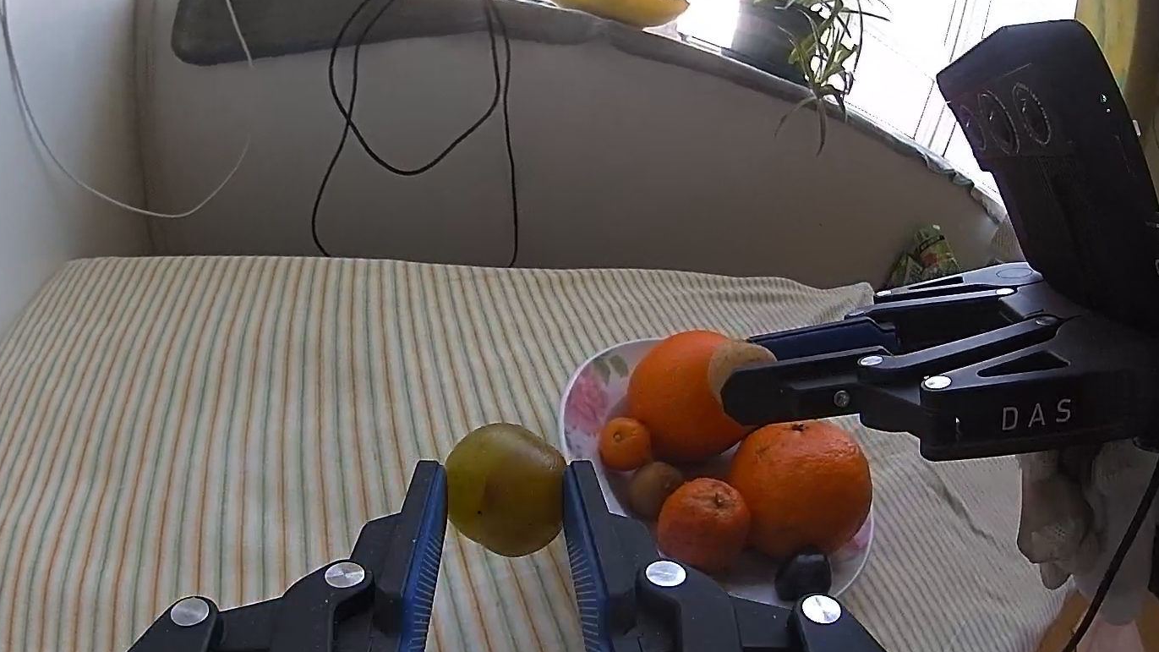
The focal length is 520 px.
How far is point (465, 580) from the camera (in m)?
0.193
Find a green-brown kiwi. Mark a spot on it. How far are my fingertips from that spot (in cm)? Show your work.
Where the fingertips would meet: at (503, 478), depth: about 13.1 cm
Green-brown kiwi: at (506, 489), depth: about 11.4 cm
Ahead = object depth - fingertip depth = 11.4 - 13.1 = -1.7 cm
Right of the fingertips: about 0.1 cm
Down from the fingertips: about -0.2 cm
Total distance = sqrt(ahead^2 + right^2 + down^2) = sqrt((-1.7)^2 + 0.1^2 + (-0.2)^2) = 1.7 cm
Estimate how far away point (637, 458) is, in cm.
22.3
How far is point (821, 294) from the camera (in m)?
0.472
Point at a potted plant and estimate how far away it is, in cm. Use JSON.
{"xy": [798, 9], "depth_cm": 45.1}
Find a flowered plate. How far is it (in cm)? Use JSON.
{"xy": [578, 402], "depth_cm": 24.5}
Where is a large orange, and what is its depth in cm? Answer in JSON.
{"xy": [675, 394], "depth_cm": 22.7}
